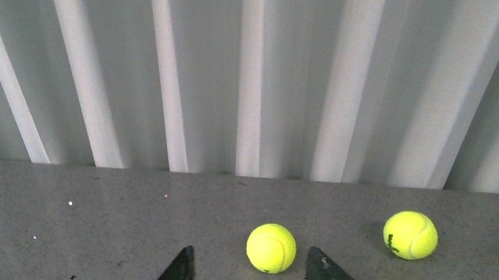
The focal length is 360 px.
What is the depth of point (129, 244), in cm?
56.1
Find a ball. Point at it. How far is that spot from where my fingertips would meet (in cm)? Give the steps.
Where the fingertips would meet: at (245, 261), depth ~ 10.2 cm
Ball: at (270, 245), depth ~ 46.4 cm
Forward = object depth - fingertip depth = 46.4 - 10.2 = 36.2 cm
Right of the fingertips ~ 6.5 cm
Down from the fingertips ~ 5.6 cm
Total distance = sqrt(forward**2 + right**2 + down**2) = sqrt(36.2**2 + 6.5**2 + 5.6**2) = 37.2 cm
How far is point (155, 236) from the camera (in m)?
0.575
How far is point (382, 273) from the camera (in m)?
0.492
